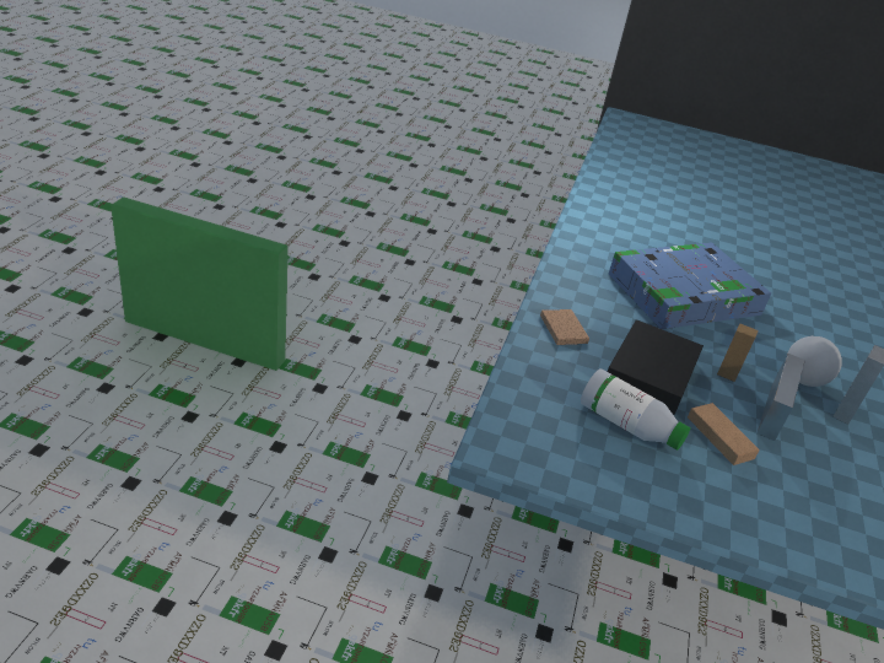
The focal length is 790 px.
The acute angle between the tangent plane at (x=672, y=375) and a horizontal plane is 0 degrees.
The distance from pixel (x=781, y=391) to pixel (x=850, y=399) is 112 mm.
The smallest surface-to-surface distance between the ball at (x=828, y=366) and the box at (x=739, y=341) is 59 mm.
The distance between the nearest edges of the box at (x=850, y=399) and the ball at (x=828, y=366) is 21 mm.
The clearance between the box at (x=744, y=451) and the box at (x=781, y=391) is 35 mm.
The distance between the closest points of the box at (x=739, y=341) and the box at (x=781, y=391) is 44 mm.
